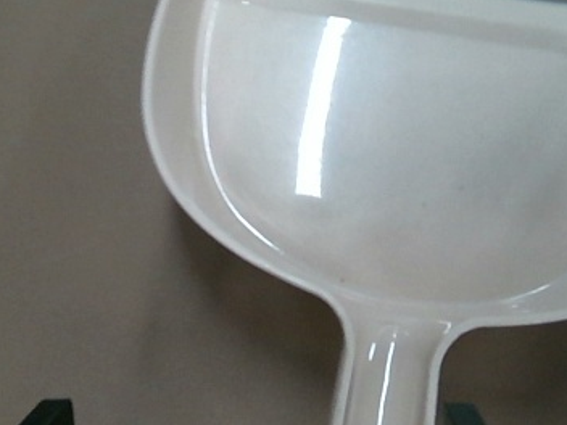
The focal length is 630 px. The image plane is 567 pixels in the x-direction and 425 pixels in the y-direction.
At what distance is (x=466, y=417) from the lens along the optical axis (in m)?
0.140

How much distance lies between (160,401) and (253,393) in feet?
0.126

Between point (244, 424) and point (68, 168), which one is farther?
point (68, 168)

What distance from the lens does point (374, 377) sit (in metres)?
0.205

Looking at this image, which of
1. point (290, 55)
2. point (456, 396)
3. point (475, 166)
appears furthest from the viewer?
point (290, 55)

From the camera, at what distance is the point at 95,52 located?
0.300 m

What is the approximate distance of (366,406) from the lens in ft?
0.656

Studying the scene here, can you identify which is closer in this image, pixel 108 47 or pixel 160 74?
pixel 160 74

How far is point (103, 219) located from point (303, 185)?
9.0 cm

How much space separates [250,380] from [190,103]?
124 millimetres

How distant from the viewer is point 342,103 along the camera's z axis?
282mm

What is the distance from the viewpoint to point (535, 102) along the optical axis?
275mm

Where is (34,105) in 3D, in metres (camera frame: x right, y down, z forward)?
(-0.117, -0.051, 0.296)

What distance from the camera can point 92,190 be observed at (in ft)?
0.926

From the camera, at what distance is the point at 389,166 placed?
0.272 m

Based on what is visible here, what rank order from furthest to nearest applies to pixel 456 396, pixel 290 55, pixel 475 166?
pixel 290 55, pixel 475 166, pixel 456 396

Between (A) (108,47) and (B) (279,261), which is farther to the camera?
(A) (108,47)

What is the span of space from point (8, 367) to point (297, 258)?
0.130 metres

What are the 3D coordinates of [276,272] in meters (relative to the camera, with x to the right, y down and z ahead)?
(-0.003, 0.024, 0.250)

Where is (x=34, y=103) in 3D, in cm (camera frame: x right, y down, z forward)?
(-11.7, -5.1, 29.6)

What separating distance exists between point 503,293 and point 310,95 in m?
0.120

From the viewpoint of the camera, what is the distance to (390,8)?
29.2 centimetres

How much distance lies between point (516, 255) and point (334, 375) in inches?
3.57
